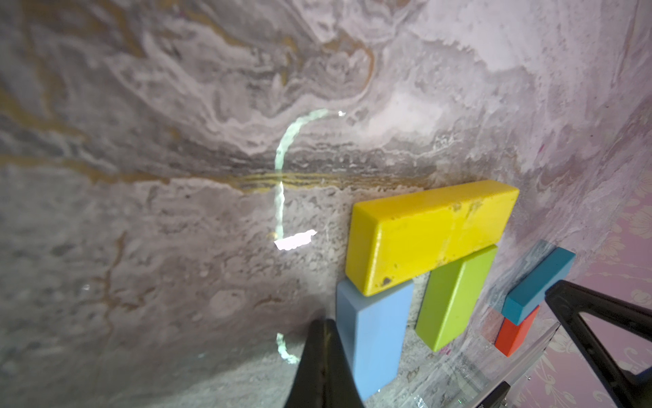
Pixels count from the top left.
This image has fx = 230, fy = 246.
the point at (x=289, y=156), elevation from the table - 0.0 cm
